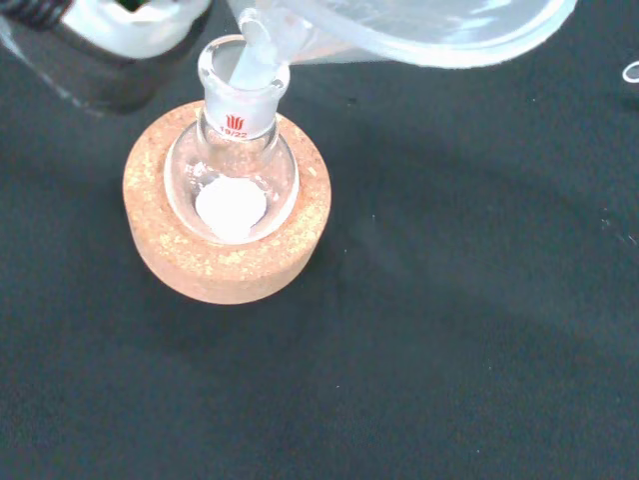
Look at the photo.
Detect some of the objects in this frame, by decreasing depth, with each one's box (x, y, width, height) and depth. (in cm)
- white powder: [195, 176, 72, 66], 22.6 cm
- round cork ring: [123, 101, 208, 204], 22.2 cm
- clear glass flask: [164, 35, 136, 210], 21.6 cm

